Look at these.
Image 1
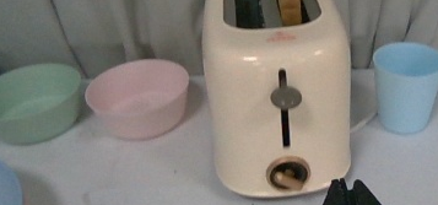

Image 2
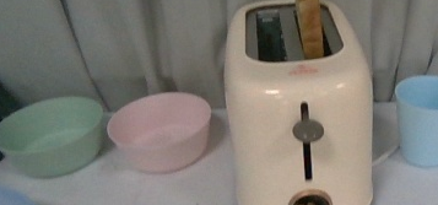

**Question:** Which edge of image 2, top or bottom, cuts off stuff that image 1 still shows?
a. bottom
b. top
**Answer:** a

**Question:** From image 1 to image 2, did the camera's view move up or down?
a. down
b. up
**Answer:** b

